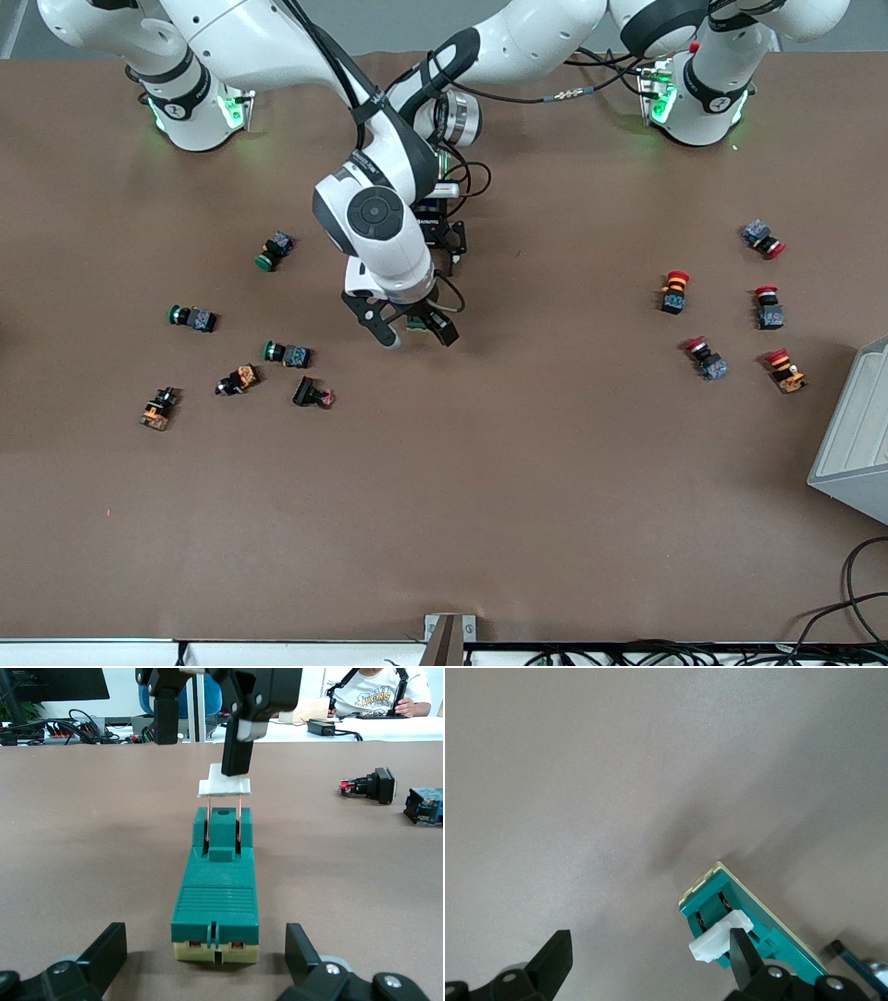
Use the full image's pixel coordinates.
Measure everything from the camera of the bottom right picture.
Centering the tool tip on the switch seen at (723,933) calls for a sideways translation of 44 millimetres right.
